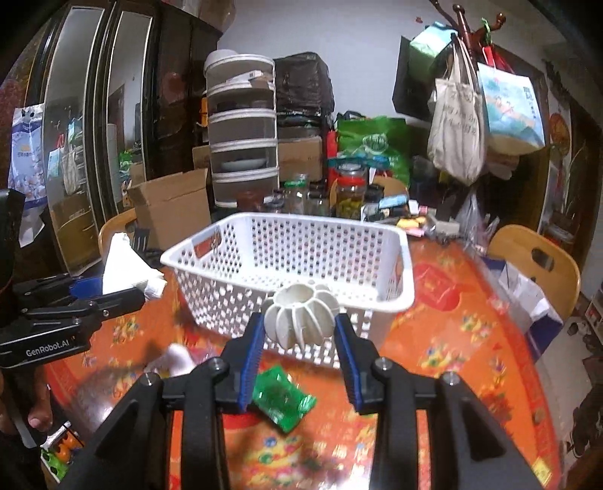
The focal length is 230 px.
Operator: Estimate depth: the point at [141, 348]. In mm, please.
Robot: 281 mm
Operator: What depth does the camera see the cloth at [124, 268] at (mm)? Answer 'skip' if you can't see it.
Robot: 162 mm
Operator: Locate the white ribbed ball and estimate the distance from the camera (mm). Answer 'skip' if you can't see it.
Robot: [302, 316], 112 mm
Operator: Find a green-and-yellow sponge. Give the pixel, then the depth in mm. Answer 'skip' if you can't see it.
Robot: skip
Operator: At which pixel can you see a green packet, and how far away, in mm? Answer 'skip' if you can't see it.
Robot: [283, 403], 196 mm
Operator: Could you figure out which of the point at [302, 142] and the point at [473, 200] is farther away?
Robot: the point at [302, 142]
